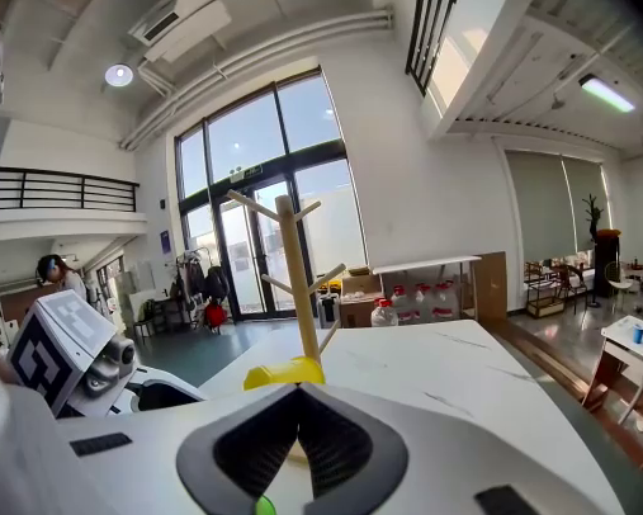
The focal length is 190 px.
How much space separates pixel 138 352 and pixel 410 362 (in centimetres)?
404.6

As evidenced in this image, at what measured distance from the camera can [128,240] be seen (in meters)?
3.456

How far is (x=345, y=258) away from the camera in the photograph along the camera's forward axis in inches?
116.50

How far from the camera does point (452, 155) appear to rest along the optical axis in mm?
2327

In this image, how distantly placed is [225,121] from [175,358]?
438.4 centimetres

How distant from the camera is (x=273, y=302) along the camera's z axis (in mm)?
3239

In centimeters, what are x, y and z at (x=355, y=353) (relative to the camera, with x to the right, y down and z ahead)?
(9.2, 24.3, 45.3)

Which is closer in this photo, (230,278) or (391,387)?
(391,387)

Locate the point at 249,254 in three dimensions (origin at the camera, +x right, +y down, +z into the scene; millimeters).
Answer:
(-1281, -74, 3264)

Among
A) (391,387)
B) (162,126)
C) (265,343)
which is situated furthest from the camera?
(162,126)

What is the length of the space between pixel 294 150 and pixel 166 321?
4237mm

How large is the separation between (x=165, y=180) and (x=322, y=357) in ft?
15.163

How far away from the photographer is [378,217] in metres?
2.595

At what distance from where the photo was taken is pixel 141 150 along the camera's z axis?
3.281 meters

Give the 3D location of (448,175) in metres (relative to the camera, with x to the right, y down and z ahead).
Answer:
(1.741, -1.149, 2.360)

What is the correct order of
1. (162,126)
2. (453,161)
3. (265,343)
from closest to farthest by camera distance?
(265,343) < (453,161) < (162,126)

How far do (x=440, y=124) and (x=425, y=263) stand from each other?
169.9 centimetres

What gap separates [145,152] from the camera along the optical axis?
128.24 inches

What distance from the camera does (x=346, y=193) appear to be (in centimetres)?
292.4

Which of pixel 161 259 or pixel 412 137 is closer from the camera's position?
pixel 412 137

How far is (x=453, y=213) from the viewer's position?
7.789 feet

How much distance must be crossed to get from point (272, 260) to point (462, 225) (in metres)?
2.935

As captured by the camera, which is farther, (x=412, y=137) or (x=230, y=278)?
(x=230, y=278)
